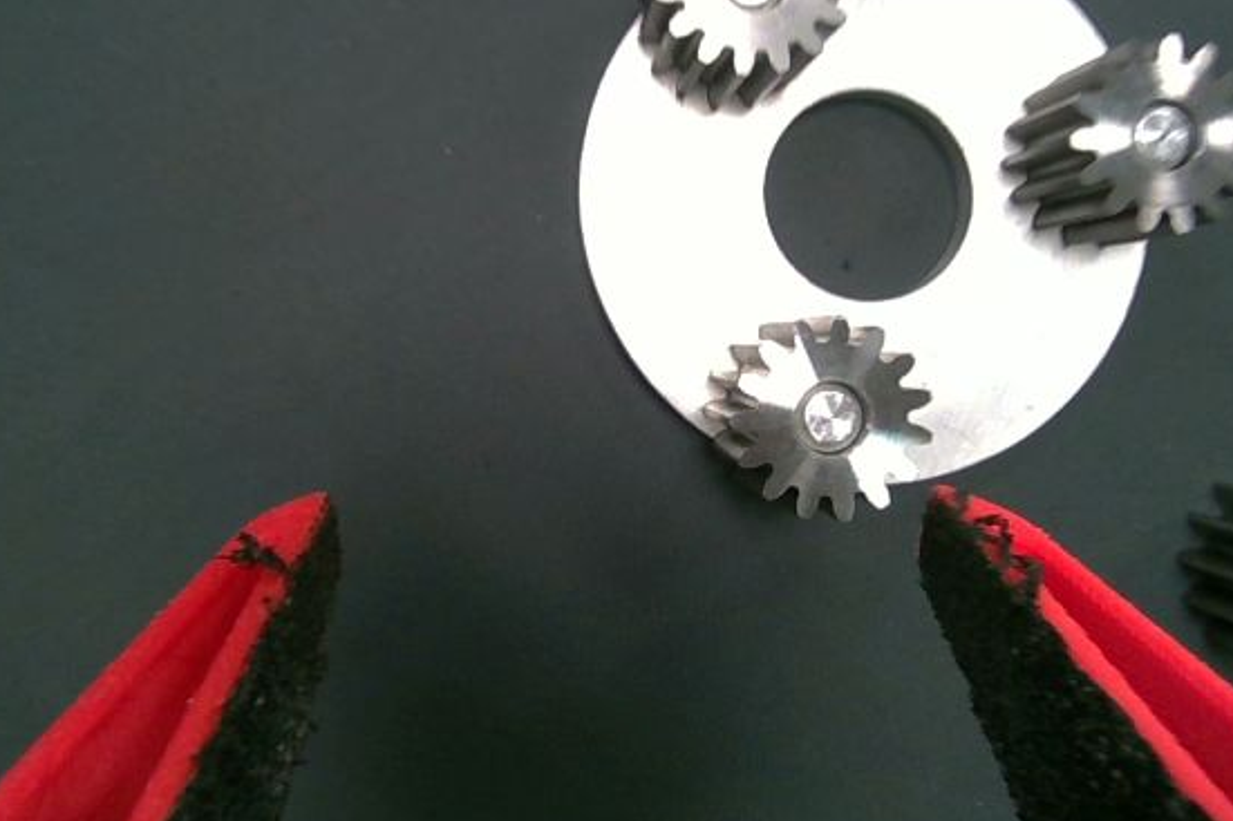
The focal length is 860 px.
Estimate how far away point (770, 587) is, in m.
0.20
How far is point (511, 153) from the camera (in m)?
0.20
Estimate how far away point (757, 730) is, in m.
0.20
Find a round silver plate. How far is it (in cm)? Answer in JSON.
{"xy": [958, 30], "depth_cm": 20.0}
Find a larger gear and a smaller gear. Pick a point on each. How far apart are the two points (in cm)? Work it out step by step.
Larger gear: pixel (739, 1), depth ~ 17.3 cm
Smaller gear: pixel (815, 406), depth ~ 17.0 cm
Gap across the image ~ 8.3 cm
Depth gap = 17.3 - 17.0 = 0.3 cm
Straight-line distance = sqrt(gap across the image**2 + depth gap**2) = sqrt(8.3**2 + 0.3**2) = 8.3 cm
